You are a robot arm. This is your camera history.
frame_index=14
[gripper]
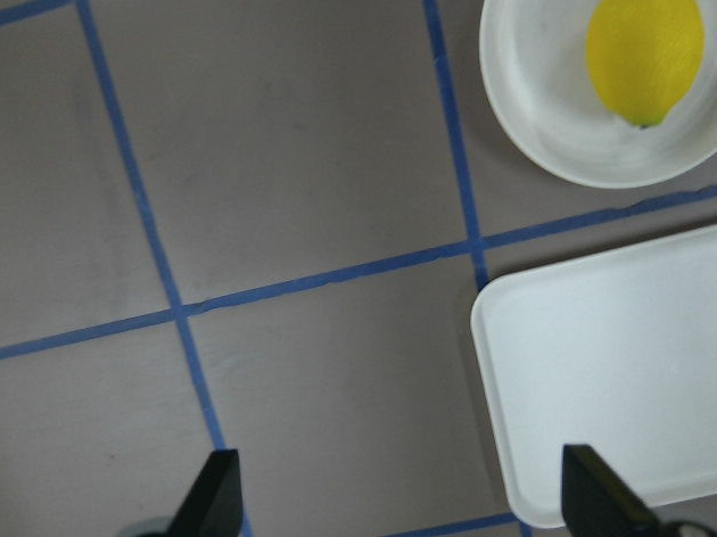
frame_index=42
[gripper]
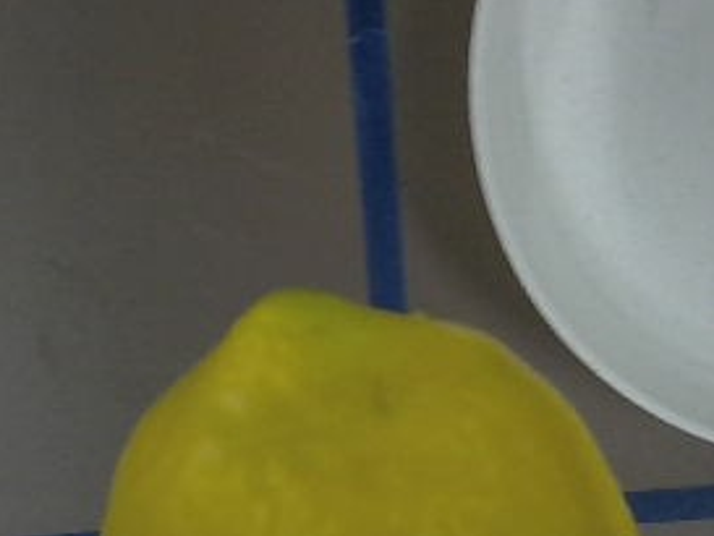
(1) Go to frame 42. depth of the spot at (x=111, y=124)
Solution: about 31.2 centimeters
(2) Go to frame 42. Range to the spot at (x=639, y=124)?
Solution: about 31.9 centimeters
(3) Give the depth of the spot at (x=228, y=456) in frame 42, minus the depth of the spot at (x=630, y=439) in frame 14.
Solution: -29.9 centimeters
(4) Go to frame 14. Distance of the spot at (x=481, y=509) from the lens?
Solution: about 45.2 centimeters
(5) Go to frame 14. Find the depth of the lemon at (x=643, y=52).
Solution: about 31.1 centimeters
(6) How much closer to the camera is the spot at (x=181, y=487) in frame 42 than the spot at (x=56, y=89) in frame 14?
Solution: 25.1 centimeters
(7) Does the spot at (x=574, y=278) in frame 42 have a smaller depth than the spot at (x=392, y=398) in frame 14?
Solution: yep
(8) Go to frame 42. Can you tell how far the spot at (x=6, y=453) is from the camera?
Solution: about 32.9 centimeters
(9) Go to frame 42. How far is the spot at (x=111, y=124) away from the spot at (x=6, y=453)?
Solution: about 9.6 centimeters
